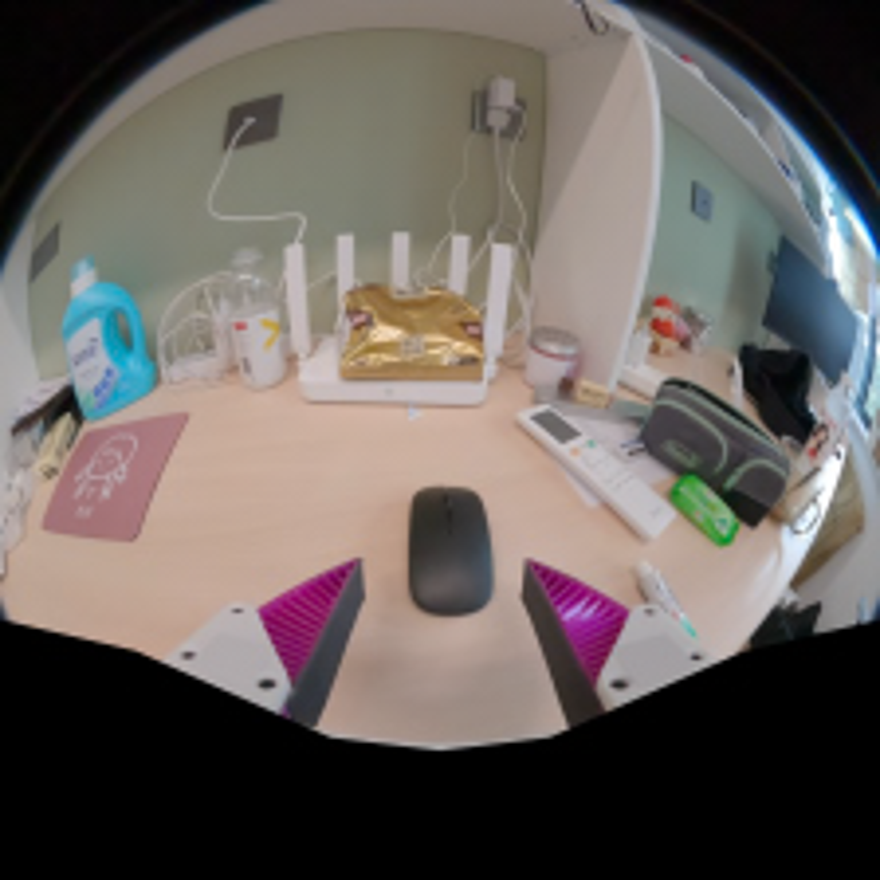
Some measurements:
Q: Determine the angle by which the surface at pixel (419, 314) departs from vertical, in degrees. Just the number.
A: 24
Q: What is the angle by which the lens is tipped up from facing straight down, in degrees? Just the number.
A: 51
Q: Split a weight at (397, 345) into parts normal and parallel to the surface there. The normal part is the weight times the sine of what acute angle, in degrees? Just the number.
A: 43
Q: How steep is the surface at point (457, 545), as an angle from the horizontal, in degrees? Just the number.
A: 4
